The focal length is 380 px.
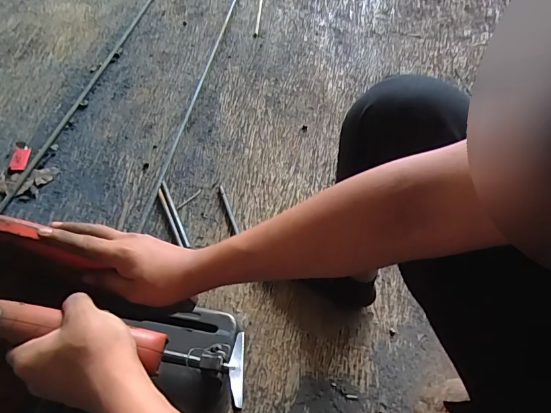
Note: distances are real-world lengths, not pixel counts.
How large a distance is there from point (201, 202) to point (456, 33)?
0.915 metres

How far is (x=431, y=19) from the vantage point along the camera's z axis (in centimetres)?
118.2

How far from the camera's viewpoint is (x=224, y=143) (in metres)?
0.948

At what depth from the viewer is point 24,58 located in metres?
1.133

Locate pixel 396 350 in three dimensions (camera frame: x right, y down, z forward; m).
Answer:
(0.223, 0.266, 0.710)

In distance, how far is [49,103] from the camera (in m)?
1.032

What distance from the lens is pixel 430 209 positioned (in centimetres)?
28.2

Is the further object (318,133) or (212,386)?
(318,133)

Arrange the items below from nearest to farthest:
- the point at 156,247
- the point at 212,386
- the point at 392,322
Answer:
the point at 156,247
the point at 212,386
the point at 392,322

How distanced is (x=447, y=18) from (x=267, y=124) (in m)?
0.698

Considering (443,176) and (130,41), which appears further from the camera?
(130,41)

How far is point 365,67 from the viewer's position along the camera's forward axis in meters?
1.070

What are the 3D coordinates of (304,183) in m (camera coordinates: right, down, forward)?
(0.067, -0.054, 0.892)

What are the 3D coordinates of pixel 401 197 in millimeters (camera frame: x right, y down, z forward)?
(95, -7, 287)

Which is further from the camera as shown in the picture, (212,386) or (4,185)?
(4,185)

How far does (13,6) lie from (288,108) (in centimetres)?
106.9

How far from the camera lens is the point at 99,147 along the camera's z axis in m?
0.947

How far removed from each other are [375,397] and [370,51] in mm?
904

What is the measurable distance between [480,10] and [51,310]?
1400 mm

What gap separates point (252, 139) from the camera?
3.123 feet

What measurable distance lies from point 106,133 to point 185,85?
250mm

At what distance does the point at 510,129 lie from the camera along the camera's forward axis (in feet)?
0.780

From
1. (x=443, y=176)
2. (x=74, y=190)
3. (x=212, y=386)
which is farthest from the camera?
(x=74, y=190)
